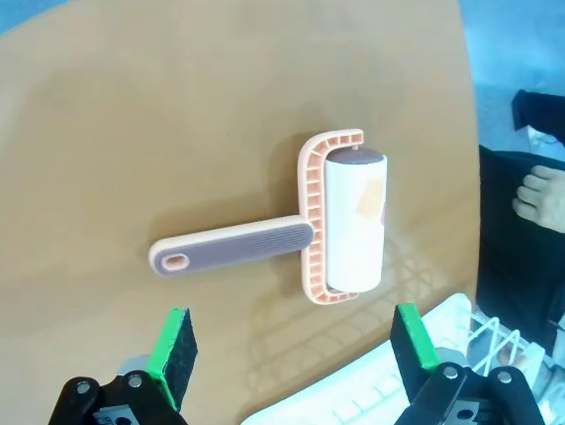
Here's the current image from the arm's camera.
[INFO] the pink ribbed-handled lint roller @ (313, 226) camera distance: 25.7 centimeters.
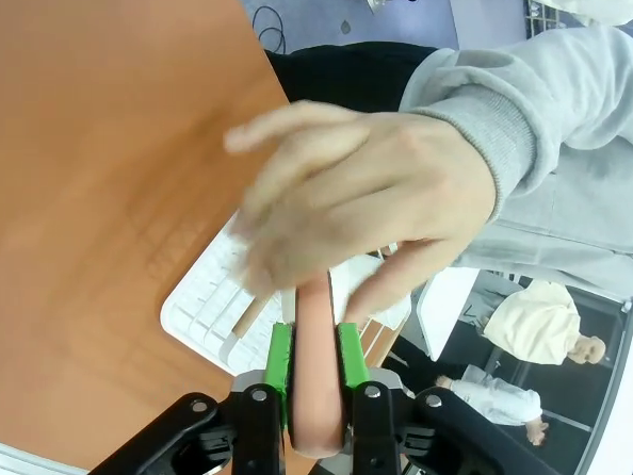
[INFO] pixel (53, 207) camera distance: 31.7 centimeters.
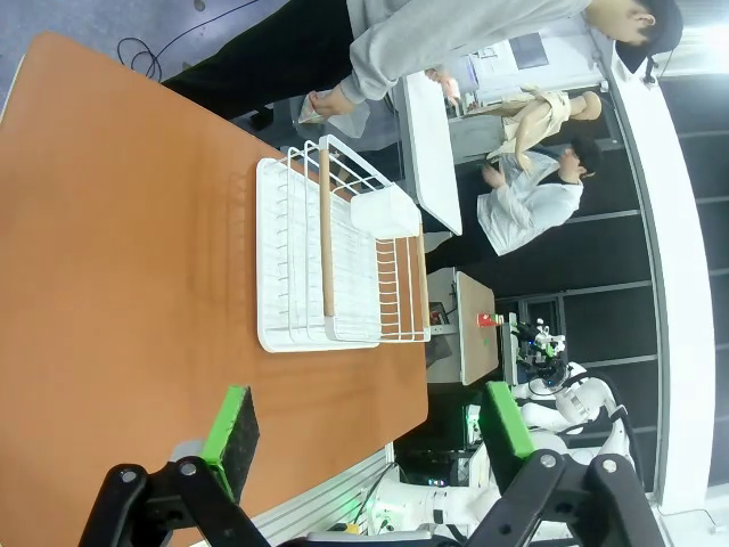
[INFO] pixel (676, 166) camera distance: 391.4 centimeters.
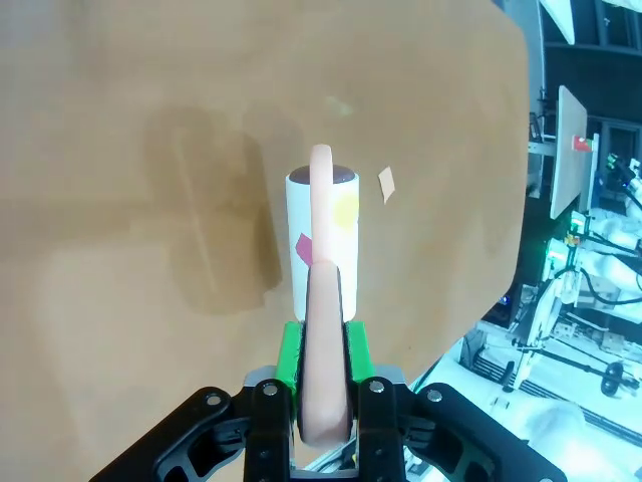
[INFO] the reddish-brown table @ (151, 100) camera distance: 18.5 centimeters.
